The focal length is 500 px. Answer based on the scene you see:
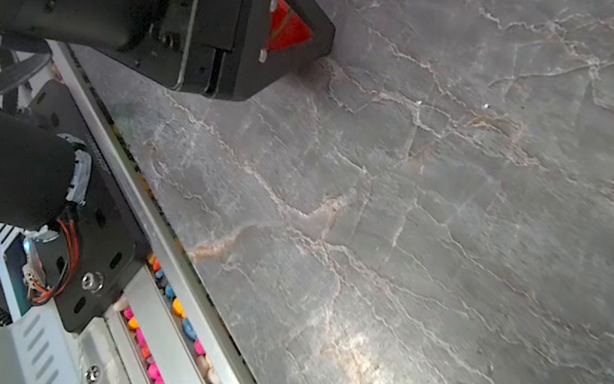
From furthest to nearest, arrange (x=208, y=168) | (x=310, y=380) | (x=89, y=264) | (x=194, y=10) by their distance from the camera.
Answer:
1. (x=89, y=264)
2. (x=208, y=168)
3. (x=310, y=380)
4. (x=194, y=10)

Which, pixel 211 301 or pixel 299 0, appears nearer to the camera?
pixel 299 0

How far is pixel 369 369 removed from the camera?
0.222m

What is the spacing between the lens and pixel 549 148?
203mm

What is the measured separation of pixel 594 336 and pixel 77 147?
1.113ft

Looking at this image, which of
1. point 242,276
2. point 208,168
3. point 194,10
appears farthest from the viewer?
point 208,168

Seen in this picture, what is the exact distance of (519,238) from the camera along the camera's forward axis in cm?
20.0

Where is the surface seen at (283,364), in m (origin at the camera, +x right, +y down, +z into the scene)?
(-0.009, 0.078, 0.248)

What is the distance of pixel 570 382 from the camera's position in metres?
0.176

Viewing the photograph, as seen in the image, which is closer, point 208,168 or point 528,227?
point 528,227

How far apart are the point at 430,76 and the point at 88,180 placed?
0.793 ft

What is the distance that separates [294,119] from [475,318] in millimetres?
145

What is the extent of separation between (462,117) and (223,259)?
14.9cm

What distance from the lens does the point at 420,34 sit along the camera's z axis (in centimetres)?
25.7

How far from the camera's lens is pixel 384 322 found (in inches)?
8.82

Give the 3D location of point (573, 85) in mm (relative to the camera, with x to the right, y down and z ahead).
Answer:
(116, -43, 205)

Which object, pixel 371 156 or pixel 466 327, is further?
pixel 371 156

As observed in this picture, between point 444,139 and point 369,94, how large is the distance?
5.2 cm

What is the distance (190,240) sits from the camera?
30.7 centimetres

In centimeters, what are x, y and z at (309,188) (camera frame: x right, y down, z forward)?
(0.4, -0.2, 26.8)

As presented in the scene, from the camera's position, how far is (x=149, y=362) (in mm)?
308

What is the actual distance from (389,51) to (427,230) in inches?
3.79

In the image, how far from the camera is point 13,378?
1.180 ft
